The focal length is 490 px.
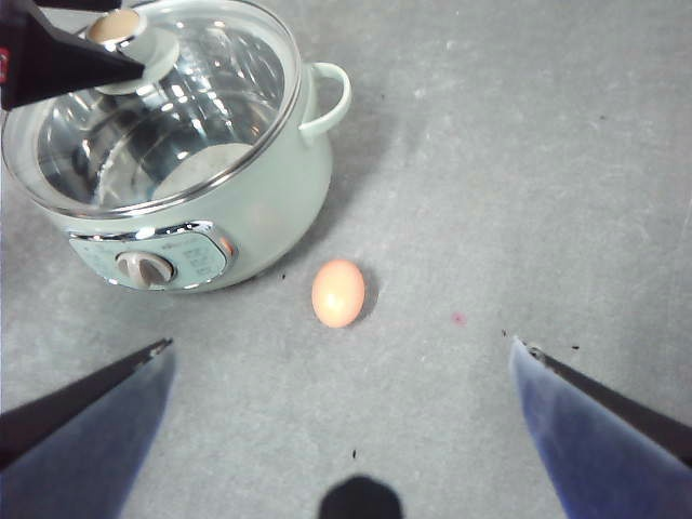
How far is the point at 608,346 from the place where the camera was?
1.213ft

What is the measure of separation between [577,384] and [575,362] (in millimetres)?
291

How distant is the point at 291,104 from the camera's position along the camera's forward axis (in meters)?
0.359

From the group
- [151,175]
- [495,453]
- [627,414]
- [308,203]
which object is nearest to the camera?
[627,414]

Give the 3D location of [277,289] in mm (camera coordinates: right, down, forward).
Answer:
(-69, 28, 436)

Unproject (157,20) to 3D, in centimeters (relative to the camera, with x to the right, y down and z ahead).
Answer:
(-16.6, -20.1, 41.2)

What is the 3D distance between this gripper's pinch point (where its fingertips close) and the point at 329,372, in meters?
0.267

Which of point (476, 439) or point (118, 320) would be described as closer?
point (476, 439)

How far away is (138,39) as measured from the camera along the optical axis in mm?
333

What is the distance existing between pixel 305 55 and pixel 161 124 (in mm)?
204

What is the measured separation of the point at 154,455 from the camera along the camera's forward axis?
0.377m

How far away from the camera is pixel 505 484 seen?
33.4cm

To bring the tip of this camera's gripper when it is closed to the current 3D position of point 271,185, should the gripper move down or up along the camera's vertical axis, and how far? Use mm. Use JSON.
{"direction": "up", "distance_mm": 80}

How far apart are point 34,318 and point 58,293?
0.030 m

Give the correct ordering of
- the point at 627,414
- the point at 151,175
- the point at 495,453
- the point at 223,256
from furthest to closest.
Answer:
1. the point at 151,175
2. the point at 223,256
3. the point at 495,453
4. the point at 627,414

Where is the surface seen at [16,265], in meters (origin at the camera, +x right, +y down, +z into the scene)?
(-0.338, 0.007, 0.489)

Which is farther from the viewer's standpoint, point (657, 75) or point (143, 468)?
point (657, 75)

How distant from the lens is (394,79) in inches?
21.44

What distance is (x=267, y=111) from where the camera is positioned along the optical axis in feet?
1.490

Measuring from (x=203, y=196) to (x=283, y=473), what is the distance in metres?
0.207

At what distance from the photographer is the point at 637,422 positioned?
90 millimetres

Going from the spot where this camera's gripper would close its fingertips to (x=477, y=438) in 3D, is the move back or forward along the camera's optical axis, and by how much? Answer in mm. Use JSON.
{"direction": "forward", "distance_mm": 218}

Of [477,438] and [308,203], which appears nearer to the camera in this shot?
[477,438]

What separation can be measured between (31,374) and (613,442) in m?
0.474

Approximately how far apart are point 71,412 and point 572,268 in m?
0.393

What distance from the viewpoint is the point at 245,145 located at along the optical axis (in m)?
0.496

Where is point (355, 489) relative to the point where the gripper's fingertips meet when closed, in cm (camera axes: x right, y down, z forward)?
(0.0, 13.8, 21.2)
